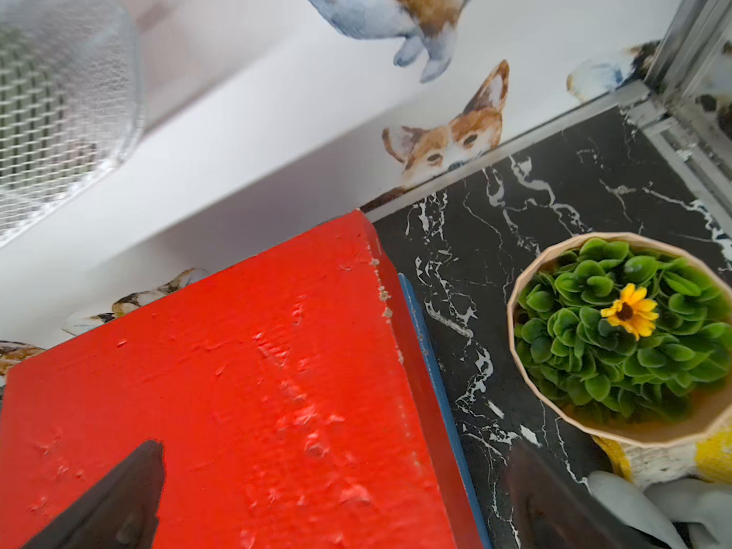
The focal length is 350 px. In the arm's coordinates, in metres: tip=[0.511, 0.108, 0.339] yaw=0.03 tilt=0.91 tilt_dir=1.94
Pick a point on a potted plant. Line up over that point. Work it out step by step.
Potted plant: pixel (627, 324)
Spot straight below the gripper: (409, 436)
Offset right in the image ≈ 0.129 m
Offset up in the image ≈ 0.061 m
Image right, in the arm's axes = (cos(yaw), sin(yaw)) = (cos(0.03), sin(0.03)) = (1.000, 0.030)
Image up, in the arm's axes = (-sin(yaw), cos(yaw)) = (-0.030, 1.000)
Move = offset right · image right + offset up · image up = 0.129 · (1.000, 0.030) + 0.061 · (-0.030, 1.000) = (0.127, 0.065) m
Target = tip + move = (0.511, 0.108) + (0.127, 0.065) = (0.638, 0.173) m
Length of the move = √(0.127² + 0.065²) = 0.143 m
Already lined up (within 0.02 m)? 0.143 ≥ 0.02, so no
